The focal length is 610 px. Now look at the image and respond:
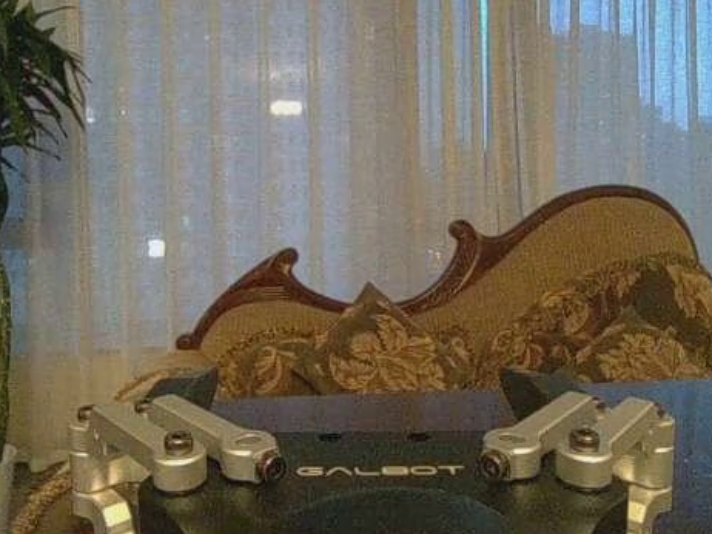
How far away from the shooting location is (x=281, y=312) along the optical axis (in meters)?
1.84

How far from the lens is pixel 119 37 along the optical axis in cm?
235.0

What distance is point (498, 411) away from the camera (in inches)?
23.59

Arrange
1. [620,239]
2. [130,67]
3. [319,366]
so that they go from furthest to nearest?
[130,67] > [620,239] > [319,366]

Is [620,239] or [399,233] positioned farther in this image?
[399,233]

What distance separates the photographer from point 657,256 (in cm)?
180.5

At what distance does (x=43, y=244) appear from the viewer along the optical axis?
2.38 m

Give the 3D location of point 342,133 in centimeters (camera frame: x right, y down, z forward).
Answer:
(-5.6, -55.8, 252.1)

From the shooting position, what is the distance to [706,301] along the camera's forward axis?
5.803 ft

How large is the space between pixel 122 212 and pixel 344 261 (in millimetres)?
932

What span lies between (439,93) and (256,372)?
1.52 m

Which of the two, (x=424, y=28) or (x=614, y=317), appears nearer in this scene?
(x=614, y=317)

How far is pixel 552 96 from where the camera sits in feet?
8.68

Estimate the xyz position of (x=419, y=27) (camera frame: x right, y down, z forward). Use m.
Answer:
(0.268, -1.007, 2.519)

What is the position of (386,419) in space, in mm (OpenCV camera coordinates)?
(28, 144, 587)

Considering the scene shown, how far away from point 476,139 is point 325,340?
4.501ft

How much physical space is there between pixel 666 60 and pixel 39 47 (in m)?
2.52

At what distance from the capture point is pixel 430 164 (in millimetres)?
2584

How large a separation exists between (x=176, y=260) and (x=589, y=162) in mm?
1827

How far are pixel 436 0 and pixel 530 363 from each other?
1.62 meters

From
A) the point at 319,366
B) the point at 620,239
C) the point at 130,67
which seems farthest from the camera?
the point at 130,67

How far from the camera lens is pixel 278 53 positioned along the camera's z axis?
2.45 m
